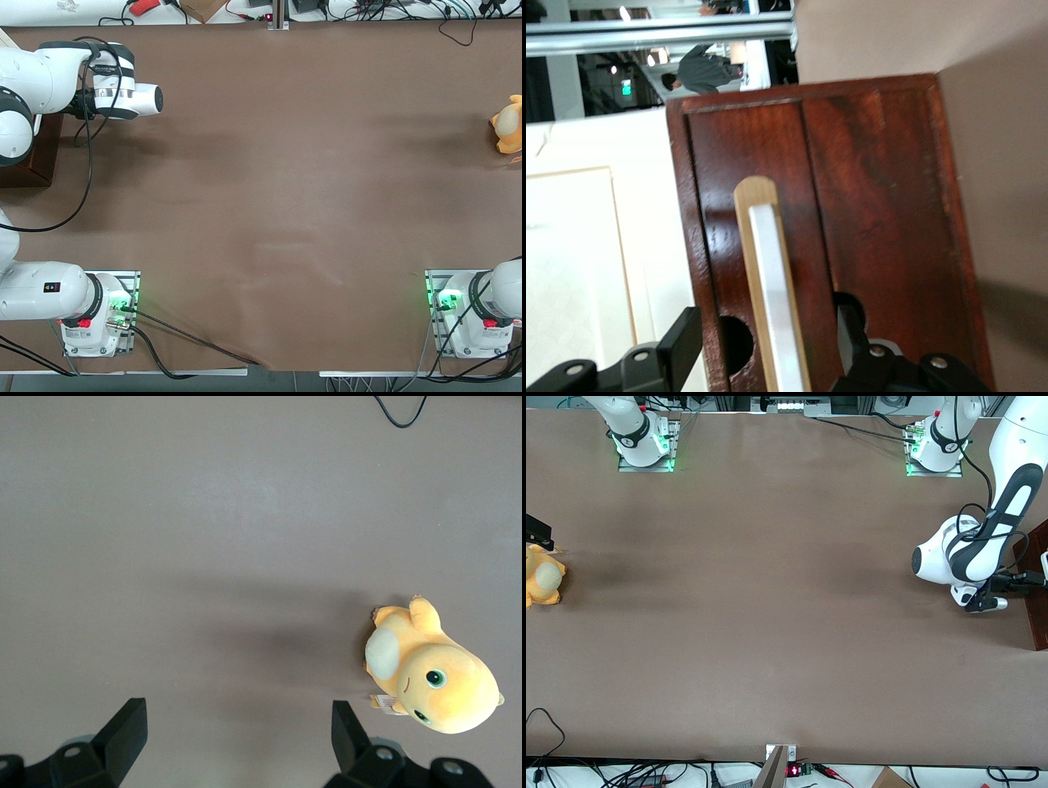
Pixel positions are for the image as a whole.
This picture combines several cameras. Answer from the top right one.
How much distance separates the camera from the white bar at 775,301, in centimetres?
roughly 18.8 centimetres
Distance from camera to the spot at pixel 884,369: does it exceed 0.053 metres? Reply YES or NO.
YES
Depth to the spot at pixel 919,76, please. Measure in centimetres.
roughly 24.5 centimetres
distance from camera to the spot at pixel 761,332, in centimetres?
roughly 21.4 centimetres
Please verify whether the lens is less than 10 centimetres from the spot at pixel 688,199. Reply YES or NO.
NO
